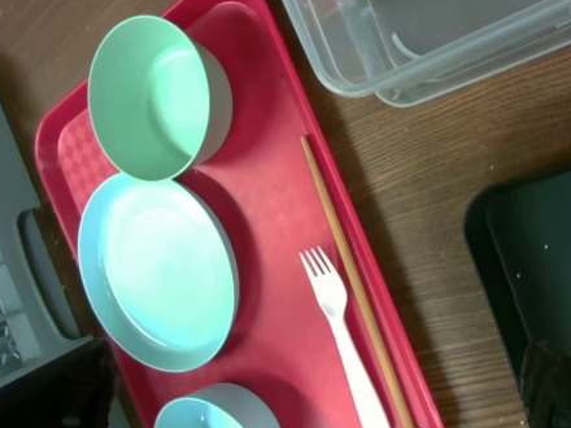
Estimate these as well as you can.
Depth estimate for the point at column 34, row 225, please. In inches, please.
19 in
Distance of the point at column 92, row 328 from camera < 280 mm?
no
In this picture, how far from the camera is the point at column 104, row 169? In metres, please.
0.42 m
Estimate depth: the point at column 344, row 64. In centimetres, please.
19 cm
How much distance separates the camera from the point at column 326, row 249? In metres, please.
0.31 m
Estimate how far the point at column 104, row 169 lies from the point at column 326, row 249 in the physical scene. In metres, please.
0.24 m
